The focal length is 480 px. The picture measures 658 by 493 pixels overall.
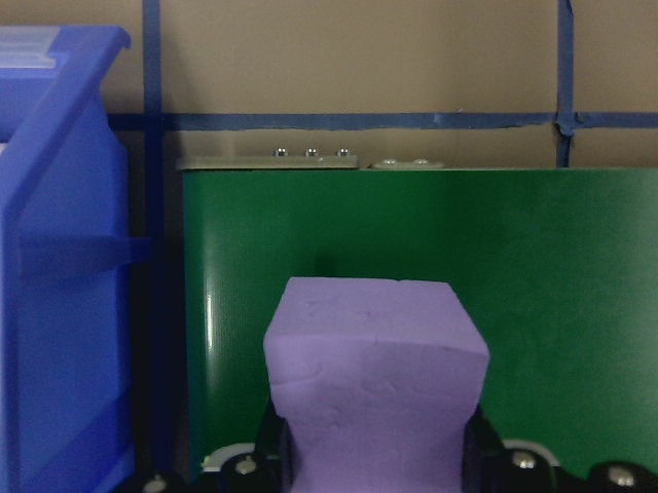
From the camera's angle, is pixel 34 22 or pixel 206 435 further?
pixel 34 22

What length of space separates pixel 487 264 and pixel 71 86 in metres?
0.190

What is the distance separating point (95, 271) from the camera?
0.674ft

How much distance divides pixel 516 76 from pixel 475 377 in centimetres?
21.6

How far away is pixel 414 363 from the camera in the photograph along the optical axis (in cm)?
12.8

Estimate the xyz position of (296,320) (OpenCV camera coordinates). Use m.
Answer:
(-0.010, 0.021, 0.136)

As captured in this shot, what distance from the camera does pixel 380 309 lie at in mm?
143

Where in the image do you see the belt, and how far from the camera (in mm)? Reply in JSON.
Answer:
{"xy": [534, 308], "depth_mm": 216}

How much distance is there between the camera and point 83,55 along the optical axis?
207 mm

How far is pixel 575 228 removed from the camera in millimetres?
215

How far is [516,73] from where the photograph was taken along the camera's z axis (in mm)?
280

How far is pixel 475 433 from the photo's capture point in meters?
0.122

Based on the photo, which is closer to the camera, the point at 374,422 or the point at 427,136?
the point at 374,422

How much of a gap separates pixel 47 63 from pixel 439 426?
0.219m

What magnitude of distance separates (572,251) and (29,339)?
22.0 cm

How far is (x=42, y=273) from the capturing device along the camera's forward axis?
0.164m

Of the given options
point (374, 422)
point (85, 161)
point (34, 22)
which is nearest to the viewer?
point (374, 422)

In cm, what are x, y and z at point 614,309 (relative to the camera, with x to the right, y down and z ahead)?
(12.8, 2.9, 21.7)
